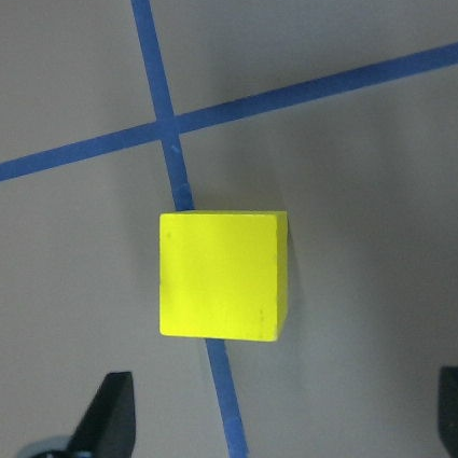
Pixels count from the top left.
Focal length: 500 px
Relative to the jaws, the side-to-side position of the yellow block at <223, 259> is 2 centimeters left.
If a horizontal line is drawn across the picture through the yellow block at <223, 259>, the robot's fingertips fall below it.
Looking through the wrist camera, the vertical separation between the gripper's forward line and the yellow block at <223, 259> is 3 centimeters up.
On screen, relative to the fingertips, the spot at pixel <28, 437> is lower.
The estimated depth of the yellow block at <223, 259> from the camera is 20 centimeters.
